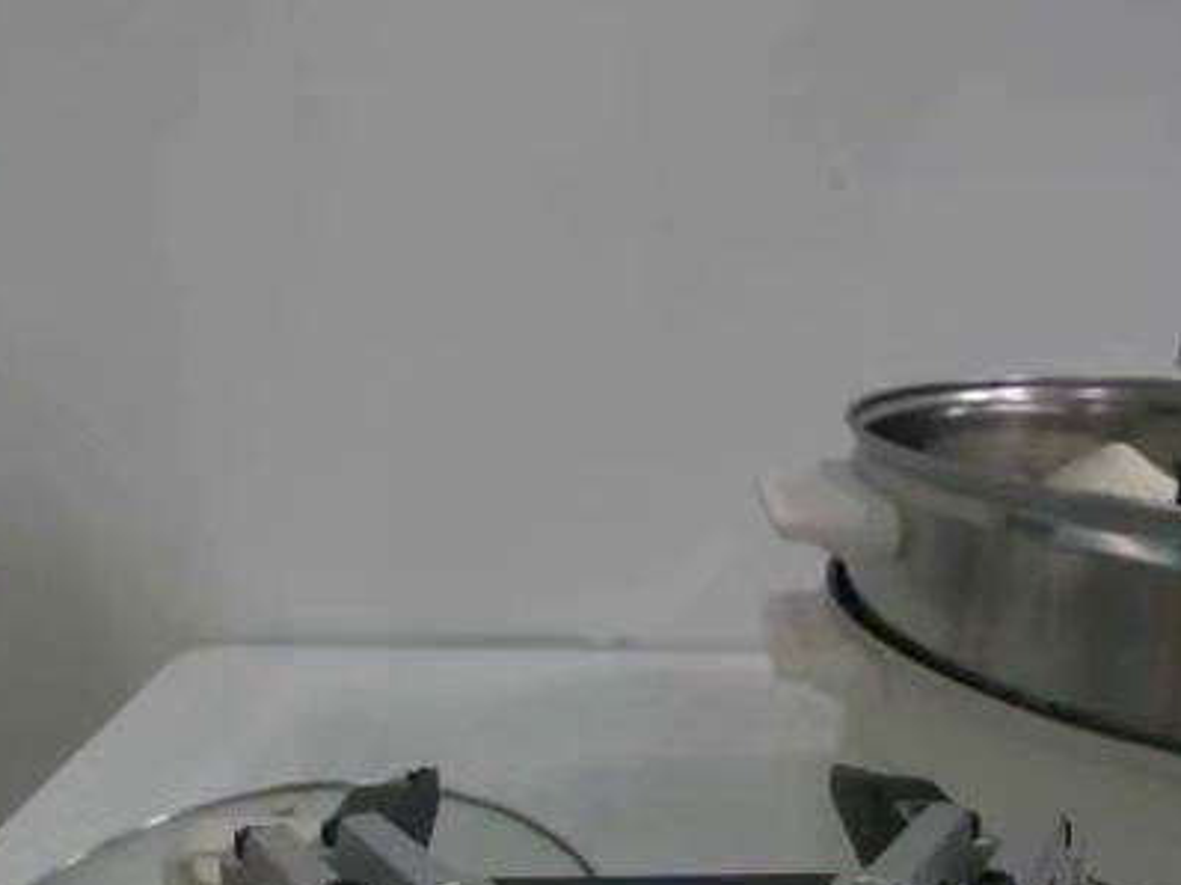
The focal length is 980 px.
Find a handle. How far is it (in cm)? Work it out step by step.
Pixel: (826, 506)
Opposite edges: (776, 526), (886, 499)
Span in pixels = √((886 - 776)² + (526 - 499)²) = 113 px
True span ≈ 4.0 cm
Depth = focal length · true span / span in pixels = 980 · 4.0 / 113 = 34.7 cm
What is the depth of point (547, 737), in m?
0.593
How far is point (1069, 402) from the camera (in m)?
0.486
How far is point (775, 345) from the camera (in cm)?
66.0
